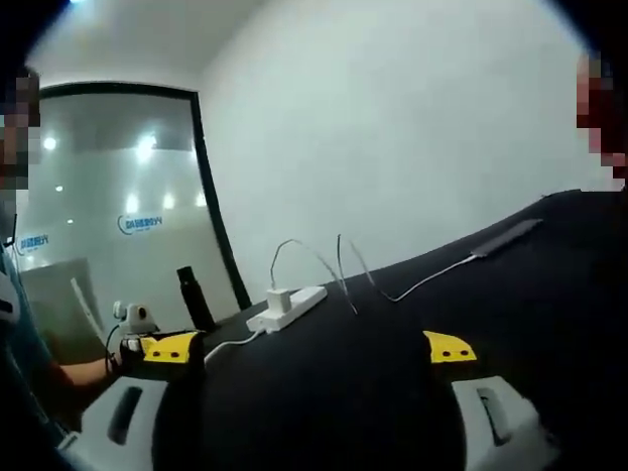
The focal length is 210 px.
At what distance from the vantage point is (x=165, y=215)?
0.888 meters

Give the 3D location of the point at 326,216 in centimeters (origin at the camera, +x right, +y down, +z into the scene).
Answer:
(4.2, -6.7, 74.5)

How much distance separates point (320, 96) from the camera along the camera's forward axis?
680 mm

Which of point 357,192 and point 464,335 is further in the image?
point 357,192

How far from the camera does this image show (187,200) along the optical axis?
3.332ft

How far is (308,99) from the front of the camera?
2.322 feet

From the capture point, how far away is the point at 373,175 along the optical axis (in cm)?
62.8

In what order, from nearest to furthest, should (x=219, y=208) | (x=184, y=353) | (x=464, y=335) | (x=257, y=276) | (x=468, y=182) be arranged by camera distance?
(x=184, y=353) → (x=464, y=335) → (x=468, y=182) → (x=257, y=276) → (x=219, y=208)

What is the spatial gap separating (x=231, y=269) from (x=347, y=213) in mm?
728

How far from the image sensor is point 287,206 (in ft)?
2.741

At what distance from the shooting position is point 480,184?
1.456 feet

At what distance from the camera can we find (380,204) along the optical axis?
24.81 inches

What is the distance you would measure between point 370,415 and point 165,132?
4.962 feet

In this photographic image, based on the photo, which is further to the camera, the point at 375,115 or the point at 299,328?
the point at 375,115

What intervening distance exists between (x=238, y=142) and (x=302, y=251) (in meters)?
0.648

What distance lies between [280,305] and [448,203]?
511mm

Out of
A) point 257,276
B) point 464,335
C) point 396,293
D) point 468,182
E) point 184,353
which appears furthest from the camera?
point 257,276

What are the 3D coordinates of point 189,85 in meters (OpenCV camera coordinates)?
(-0.958, -1.155, 1.113)

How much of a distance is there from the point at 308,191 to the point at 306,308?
44.8 centimetres

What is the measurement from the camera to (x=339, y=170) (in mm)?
690

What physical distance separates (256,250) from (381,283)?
67.4cm

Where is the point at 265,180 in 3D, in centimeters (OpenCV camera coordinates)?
(-20.9, -24.0, 88.5)

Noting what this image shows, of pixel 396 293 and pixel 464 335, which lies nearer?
pixel 464 335
